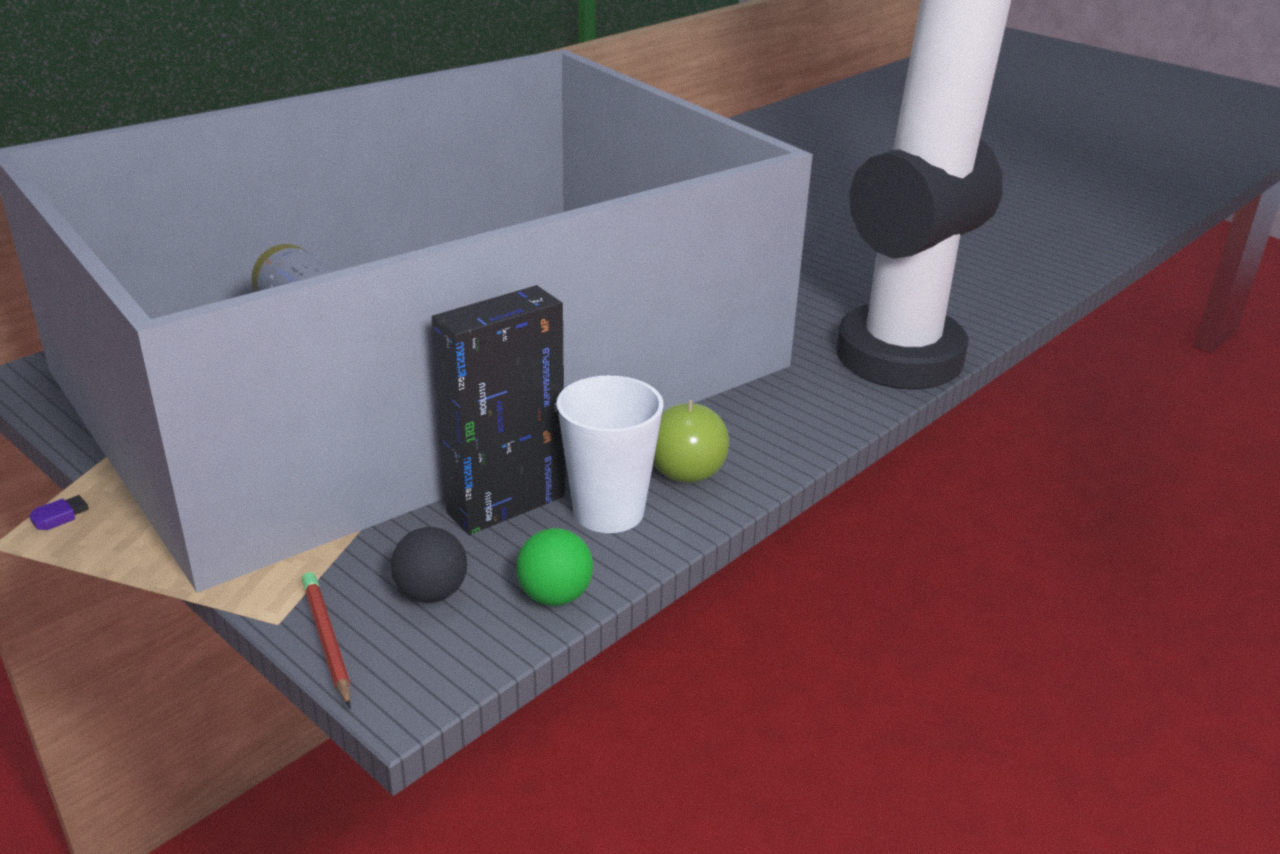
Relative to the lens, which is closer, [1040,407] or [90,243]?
[90,243]

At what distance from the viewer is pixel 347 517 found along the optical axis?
37.51 inches

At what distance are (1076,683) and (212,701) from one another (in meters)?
1.44

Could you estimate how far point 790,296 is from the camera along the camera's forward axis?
3.805 ft

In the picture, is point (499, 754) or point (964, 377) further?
point (499, 754)

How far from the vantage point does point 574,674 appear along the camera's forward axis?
210.9cm

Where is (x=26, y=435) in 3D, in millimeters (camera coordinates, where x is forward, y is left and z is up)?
(1070, 544, -8)

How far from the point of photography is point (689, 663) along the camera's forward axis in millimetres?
2139

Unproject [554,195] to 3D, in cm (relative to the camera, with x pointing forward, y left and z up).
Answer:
(142.3, 10.1, 27.3)

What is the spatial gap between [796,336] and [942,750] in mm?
1012

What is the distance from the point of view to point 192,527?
0.87m

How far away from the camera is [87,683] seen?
1.58m

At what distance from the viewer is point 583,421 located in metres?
0.98

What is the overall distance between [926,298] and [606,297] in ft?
1.08

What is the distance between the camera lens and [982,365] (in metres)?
1.22

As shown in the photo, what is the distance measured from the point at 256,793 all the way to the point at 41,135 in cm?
275.7

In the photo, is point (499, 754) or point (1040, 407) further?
point (1040, 407)
